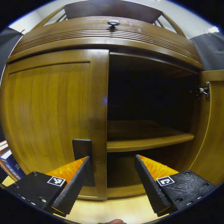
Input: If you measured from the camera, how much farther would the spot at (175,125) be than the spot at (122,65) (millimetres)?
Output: My estimate is 76 mm.
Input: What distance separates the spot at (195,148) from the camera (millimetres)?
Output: Looks like 200 mm.
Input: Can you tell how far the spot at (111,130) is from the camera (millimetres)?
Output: 321 mm, roughly.
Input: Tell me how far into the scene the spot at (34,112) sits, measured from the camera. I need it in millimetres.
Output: Maybe 156 mm.
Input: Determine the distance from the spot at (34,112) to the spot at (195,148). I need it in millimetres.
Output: Straight line: 429 mm.
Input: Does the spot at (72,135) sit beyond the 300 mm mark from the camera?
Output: Nope.
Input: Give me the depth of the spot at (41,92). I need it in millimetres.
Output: I'd say 152 mm.
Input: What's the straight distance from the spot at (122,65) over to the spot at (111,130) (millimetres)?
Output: Around 226 mm, point to point.
